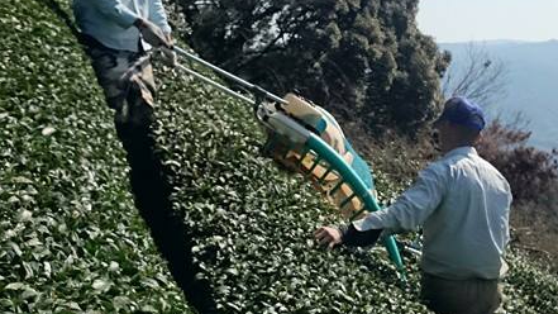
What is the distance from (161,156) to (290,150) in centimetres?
124

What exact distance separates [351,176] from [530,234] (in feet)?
66.2

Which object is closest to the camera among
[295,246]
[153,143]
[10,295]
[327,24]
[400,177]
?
[10,295]

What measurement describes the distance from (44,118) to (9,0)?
264 cm

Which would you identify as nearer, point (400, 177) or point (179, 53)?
point (179, 53)

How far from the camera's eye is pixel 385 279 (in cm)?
527

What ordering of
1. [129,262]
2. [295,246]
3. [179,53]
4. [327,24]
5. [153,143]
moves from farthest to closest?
[327,24] > [179,53] > [153,143] > [295,246] > [129,262]

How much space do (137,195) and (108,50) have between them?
1754 millimetres

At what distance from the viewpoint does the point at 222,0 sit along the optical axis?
22.5m

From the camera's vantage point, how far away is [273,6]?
76.1 feet

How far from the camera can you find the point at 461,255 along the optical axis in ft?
16.8

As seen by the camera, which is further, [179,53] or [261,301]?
[179,53]

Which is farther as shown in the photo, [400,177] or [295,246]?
[400,177]

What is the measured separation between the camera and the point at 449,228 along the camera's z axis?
199 inches

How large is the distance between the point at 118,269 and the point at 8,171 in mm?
922

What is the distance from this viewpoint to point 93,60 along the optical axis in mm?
7252

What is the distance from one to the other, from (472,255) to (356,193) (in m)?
1.70

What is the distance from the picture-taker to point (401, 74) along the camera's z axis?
1040 inches

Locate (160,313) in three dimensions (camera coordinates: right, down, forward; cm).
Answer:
(-53, 71, 347)

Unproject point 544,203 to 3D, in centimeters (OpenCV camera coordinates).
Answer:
(1255, 220, 3406)

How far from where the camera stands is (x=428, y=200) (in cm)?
493

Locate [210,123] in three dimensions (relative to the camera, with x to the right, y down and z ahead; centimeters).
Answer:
(-60, -30, 669)

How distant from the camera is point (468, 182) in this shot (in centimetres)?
498
